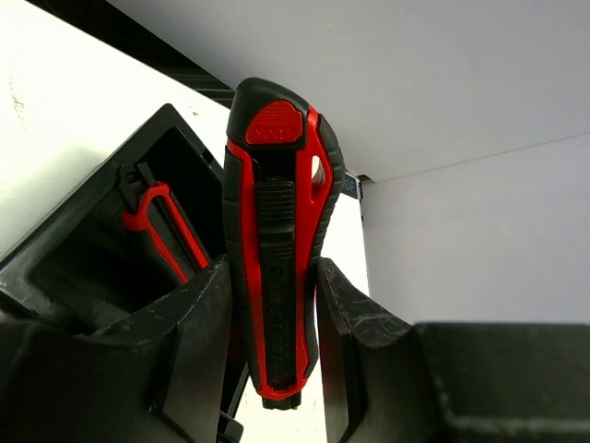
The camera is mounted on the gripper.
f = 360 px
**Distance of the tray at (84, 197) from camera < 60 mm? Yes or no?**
No

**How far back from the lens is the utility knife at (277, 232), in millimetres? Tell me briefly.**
127 mm or so.

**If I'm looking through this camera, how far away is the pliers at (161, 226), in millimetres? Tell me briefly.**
Close to 192 mm.

